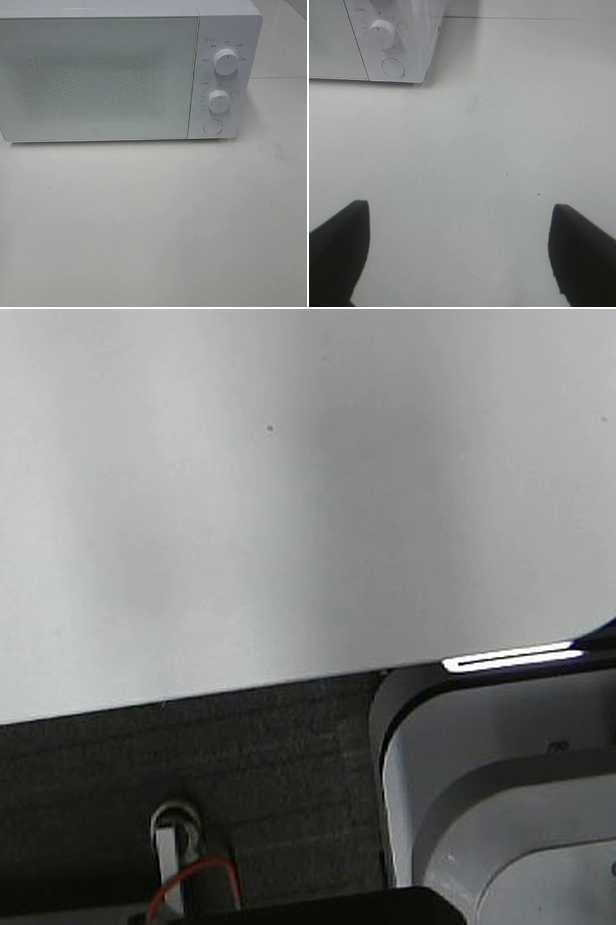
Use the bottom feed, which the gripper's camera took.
[request] My fingers need to get to the white rounded housing at pixel (514, 763). Left or right, up or down, forward or back, by how much each in centimetres? No need to be exact.
[reply] right: 11, down: 19, forward: 27
